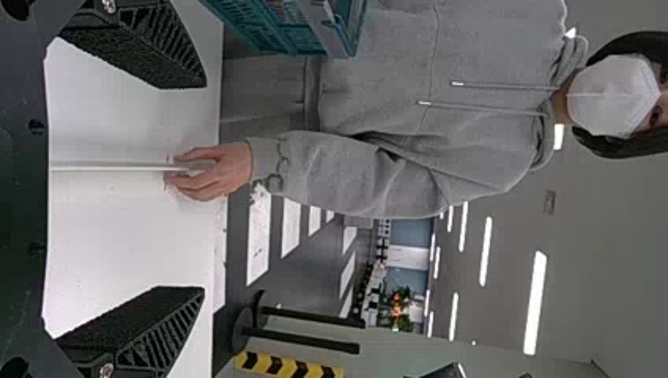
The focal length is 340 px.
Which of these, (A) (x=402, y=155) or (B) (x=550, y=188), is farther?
(B) (x=550, y=188)

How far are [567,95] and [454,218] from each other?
9759 mm

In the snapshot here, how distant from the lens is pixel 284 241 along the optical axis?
3330 mm

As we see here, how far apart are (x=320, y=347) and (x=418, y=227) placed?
12768mm

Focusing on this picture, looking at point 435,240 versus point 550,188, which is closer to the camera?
point 550,188

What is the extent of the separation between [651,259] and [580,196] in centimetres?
101.4

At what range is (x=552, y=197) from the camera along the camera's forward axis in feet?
12.011

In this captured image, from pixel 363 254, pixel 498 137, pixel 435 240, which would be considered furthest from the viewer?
pixel 435 240

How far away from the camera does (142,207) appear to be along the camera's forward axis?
45.8 centimetres

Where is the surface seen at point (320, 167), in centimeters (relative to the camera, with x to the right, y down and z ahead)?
(-2.4, -3.5, 60.0)

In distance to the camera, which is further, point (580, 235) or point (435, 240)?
point (435, 240)

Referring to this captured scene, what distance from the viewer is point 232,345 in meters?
2.369

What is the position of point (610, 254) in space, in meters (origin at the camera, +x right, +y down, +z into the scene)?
(2.126, 0.516, 2.603)

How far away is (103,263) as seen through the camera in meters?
0.404

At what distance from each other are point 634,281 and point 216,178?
294.9cm

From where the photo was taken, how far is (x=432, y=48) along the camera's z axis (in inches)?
23.03

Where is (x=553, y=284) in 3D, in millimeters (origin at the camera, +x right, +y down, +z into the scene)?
(2246, 993, 3466)

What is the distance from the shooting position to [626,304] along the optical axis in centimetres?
238.2

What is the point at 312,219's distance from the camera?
4.328 metres

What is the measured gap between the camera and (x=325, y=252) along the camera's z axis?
17.181ft

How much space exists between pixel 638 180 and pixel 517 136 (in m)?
2.482

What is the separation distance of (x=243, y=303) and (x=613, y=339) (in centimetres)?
272.8

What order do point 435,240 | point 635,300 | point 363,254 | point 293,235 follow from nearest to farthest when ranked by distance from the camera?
point 635,300 < point 293,235 < point 363,254 < point 435,240
